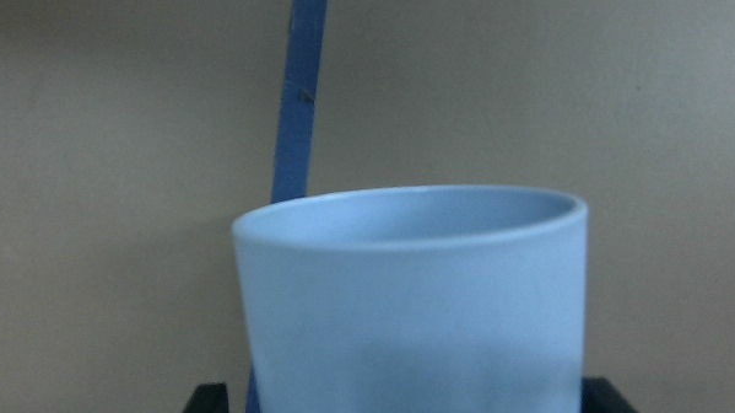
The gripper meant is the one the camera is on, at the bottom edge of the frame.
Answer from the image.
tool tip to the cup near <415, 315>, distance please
That's about 41mm.
